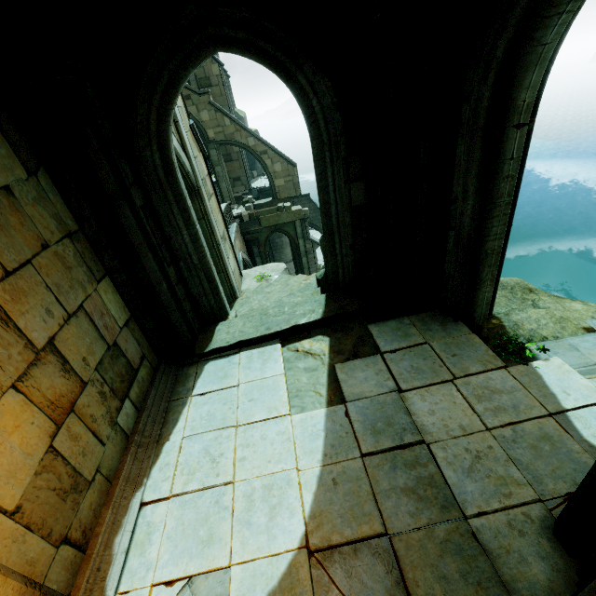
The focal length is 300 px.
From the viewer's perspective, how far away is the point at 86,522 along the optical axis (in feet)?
10.4

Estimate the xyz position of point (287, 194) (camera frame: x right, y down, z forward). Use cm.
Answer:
(-86, -834, 2394)

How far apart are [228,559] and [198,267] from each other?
443 cm

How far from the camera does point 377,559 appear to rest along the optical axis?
2848 millimetres

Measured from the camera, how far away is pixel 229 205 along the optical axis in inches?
783

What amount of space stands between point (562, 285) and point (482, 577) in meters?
49.4

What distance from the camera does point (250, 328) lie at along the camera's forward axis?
5977mm

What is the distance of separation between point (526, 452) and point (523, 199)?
7996cm

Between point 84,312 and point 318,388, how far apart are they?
3.44m

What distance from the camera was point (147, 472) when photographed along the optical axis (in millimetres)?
3910

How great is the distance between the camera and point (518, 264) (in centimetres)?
4381

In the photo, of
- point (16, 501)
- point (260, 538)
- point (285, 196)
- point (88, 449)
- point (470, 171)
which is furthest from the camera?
point (285, 196)

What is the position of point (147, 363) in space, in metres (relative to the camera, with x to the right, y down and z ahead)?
(-2.58, 1.12, 5.11)

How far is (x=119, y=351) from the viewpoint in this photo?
4406mm

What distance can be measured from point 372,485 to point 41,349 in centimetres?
386

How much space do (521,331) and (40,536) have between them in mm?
6627

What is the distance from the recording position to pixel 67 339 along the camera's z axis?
347 cm

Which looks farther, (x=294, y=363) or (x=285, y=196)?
(x=285, y=196)

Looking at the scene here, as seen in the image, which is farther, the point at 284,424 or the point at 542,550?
the point at 284,424

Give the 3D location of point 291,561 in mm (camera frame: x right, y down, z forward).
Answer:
(-69, 2585, 2928)

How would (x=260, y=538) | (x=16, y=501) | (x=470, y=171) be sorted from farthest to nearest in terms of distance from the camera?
(x=470, y=171), (x=260, y=538), (x=16, y=501)

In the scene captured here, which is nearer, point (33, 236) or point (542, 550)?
point (542, 550)

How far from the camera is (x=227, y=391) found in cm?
493
